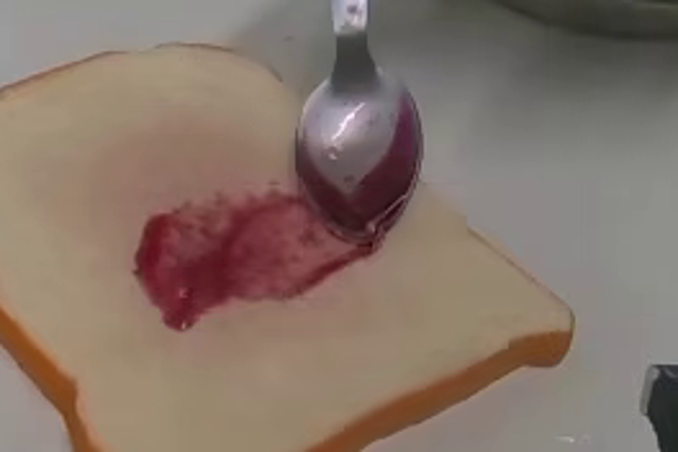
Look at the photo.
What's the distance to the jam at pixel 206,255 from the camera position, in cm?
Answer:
22.5 centimeters
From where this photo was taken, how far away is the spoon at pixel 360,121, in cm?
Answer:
22.2 centimeters
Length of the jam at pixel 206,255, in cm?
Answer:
4.5 centimeters
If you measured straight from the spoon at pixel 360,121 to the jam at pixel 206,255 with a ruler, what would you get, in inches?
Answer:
1.8 inches
